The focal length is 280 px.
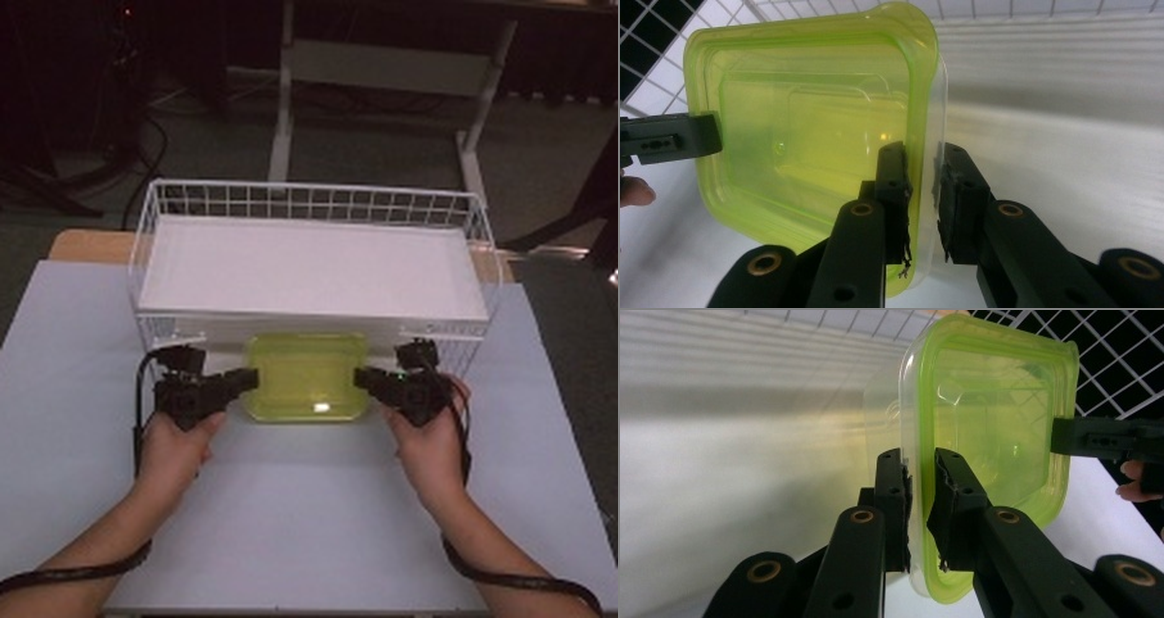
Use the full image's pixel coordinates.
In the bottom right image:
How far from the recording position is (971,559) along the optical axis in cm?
8.1

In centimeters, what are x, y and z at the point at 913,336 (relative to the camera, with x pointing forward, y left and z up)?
(27.1, -2.1, 12.5)

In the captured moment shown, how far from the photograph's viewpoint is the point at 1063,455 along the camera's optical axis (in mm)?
192

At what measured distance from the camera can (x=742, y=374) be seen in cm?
15.3

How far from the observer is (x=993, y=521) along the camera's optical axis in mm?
69

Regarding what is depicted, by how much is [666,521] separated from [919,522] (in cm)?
9.3

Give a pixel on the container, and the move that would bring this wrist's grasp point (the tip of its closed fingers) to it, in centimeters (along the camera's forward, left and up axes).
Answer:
[990, 420], offset (6.4, -5.3, 3.6)

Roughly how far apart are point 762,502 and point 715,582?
0.035 meters

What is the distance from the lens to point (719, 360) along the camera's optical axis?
150 mm

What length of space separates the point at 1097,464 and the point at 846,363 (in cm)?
40.7

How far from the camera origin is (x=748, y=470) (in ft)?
0.420

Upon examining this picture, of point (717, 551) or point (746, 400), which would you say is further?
point (746, 400)

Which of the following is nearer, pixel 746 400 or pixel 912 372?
pixel 912 372

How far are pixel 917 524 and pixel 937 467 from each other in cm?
2.0

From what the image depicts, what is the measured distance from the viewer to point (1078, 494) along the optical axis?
1.082 ft

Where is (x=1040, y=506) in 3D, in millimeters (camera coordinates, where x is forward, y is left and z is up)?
(203, -108, -31)

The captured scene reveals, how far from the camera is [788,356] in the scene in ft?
0.583

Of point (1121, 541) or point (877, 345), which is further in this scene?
point (1121, 541)
